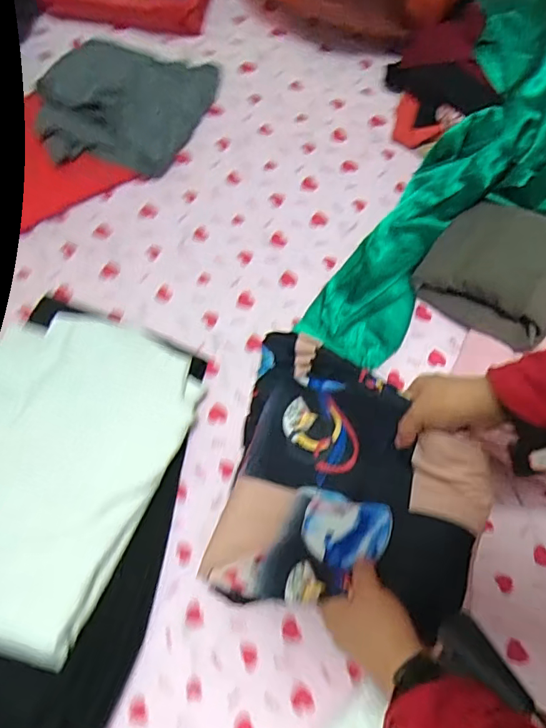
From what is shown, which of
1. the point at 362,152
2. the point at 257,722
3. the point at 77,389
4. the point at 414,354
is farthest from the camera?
the point at 362,152

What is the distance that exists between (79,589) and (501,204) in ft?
2.11

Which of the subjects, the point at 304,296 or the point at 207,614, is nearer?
the point at 207,614

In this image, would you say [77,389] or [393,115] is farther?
[393,115]

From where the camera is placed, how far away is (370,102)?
0.74 meters

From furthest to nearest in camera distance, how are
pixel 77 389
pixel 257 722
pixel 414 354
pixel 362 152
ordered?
pixel 362 152 > pixel 414 354 > pixel 77 389 > pixel 257 722

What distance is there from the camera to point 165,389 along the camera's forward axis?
569mm

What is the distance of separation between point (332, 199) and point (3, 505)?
0.55 meters

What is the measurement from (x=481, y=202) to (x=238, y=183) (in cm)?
32.0

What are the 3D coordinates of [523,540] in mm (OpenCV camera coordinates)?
(267, 188, 535)

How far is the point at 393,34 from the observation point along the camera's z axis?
29.09 inches

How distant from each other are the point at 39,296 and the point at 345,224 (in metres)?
0.41

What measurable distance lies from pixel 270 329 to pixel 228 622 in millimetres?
330

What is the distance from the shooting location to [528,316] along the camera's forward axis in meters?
0.58

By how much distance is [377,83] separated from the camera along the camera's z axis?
0.75 metres

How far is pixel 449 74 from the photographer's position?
0.67 metres

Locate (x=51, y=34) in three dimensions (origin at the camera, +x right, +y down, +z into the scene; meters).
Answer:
(-0.335, -0.499, 0.759)

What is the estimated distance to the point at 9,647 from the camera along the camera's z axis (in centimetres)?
46.2

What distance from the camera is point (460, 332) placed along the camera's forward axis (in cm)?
62.1

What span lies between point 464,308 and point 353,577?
1.154 feet

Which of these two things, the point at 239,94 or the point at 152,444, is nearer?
the point at 152,444

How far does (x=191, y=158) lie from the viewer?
0.70 metres

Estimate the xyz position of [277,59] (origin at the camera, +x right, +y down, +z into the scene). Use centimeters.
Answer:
(0.6, -46.3, 76.3)
